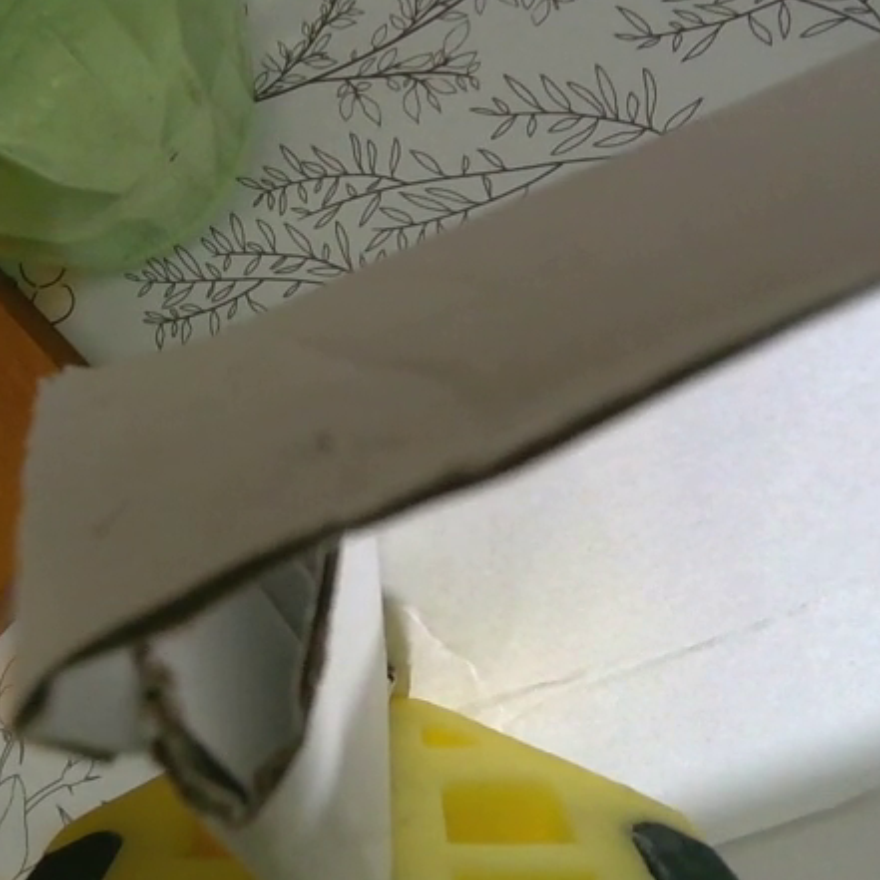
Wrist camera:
Hit the green cup at pixel x=24, y=118 sideways toward the nearest side edge of the frame. Which way is that, right or left?
(A) left
(B) right
A
If the image were flipped top to bottom before planning, on which side, right or left, would the green cup at pixel x=24, y=118 appear?
(A) left
(B) right
A
